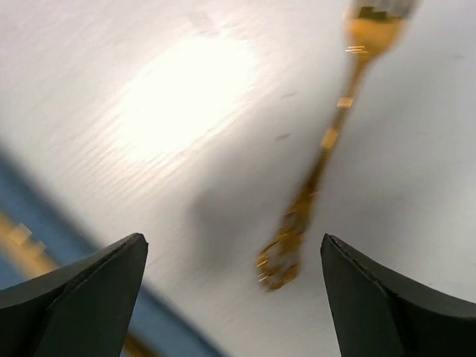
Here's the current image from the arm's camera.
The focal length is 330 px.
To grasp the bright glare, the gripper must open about 4 cm.
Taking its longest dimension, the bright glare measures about 9 cm.
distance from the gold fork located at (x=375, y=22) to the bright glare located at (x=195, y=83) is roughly 10 cm
